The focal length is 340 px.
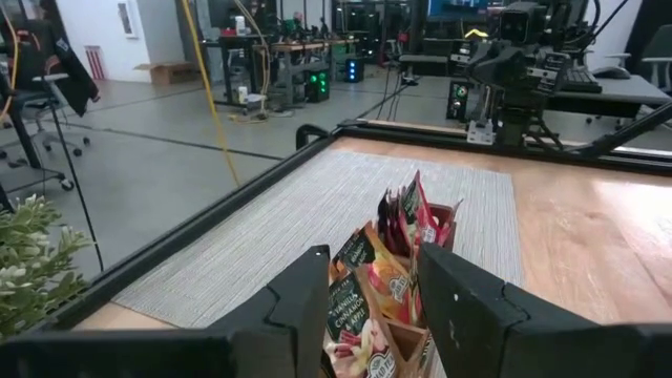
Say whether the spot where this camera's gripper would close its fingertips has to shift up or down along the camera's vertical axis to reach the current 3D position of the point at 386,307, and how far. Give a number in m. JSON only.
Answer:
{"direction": "down", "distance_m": 0.063}

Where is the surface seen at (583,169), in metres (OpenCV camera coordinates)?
(0.456, -0.043, 0.627)

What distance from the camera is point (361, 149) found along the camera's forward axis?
2.357ft

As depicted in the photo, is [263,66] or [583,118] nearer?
[583,118]

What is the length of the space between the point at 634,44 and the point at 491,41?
17.370 feet

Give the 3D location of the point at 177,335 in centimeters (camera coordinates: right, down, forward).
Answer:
(-1.7, 1.5, 3.5)

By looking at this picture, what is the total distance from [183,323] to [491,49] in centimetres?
54.4

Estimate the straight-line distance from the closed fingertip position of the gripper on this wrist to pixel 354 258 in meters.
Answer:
0.15

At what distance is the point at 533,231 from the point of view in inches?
17.02

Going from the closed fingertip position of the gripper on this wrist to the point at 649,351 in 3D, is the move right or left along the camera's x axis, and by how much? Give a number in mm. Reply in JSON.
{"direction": "right", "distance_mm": 22}

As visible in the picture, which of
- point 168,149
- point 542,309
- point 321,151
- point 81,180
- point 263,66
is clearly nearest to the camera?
point 542,309

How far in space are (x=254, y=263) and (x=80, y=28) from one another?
23.234ft

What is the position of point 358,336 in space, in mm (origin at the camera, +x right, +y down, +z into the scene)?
(11, 82, 193)

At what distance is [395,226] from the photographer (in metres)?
0.29

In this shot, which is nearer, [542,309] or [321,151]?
[542,309]

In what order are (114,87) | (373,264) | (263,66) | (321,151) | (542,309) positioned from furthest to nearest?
(114,87) > (263,66) > (321,151) > (373,264) > (542,309)

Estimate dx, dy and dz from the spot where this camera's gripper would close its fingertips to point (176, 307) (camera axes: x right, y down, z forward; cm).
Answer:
(-16.0, 8.7, 20.2)

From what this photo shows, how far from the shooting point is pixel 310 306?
0.07m

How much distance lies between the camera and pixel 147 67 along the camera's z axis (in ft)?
18.48

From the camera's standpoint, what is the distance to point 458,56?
583 mm

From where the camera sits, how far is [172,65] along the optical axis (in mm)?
5677

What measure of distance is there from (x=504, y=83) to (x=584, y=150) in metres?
0.27

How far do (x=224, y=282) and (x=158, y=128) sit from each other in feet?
13.18

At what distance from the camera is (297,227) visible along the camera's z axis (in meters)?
0.44

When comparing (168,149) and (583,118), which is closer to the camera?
(583,118)

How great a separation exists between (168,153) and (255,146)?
78.0 centimetres

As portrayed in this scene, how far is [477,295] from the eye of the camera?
6.8 cm
